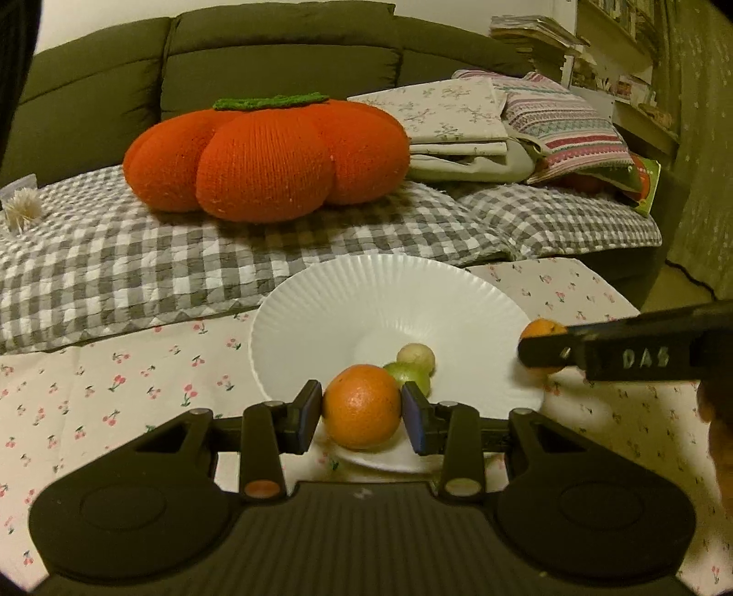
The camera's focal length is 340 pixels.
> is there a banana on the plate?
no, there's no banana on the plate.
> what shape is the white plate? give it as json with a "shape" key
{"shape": "round"}
> Checking: how far is the big orange pumpkin cushion at (270, 156) from my camera right now? In cm, please.
27.0 centimetres.
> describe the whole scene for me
a black gripper is holding a round orange fruit in front of a white plate on a cherry-print tablecloth, with a couple of small greenish round things behind the fruit. another black gripper comes in from the right with a small orange object at its tip. in the back there's a dark green sofa with checked covers, a big orange pumpkin cushion and some folded fabric and pillows.
> Give me the depth of the white ribbed plate at (367, 298). In cm, please.
30.0 centimetres.
